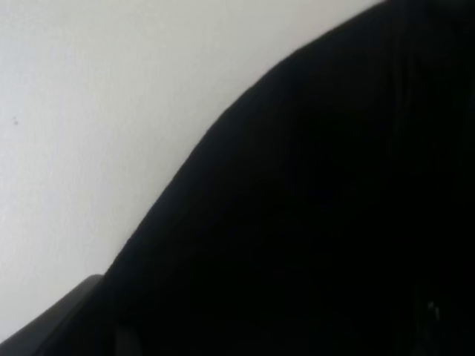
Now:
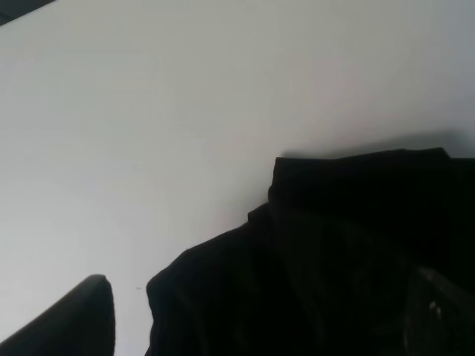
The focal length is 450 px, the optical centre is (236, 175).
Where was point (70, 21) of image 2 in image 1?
out of view
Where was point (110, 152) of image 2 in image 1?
out of view
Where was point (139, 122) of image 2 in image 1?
out of view
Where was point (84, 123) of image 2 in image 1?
out of view
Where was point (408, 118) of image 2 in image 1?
out of view
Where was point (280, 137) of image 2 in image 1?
out of view
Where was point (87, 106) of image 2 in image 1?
out of view
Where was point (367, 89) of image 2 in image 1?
out of view
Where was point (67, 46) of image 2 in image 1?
out of view
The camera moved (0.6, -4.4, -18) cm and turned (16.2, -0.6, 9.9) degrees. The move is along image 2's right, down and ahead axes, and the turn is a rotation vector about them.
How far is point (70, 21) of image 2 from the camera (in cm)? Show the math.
Match in image 1: out of view, so can't triangulate
Depth by eye ~ 29.1 cm
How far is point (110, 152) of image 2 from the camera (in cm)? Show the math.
Match in image 1: out of view, so can't triangulate
Depth by eye ~ 29.7 cm
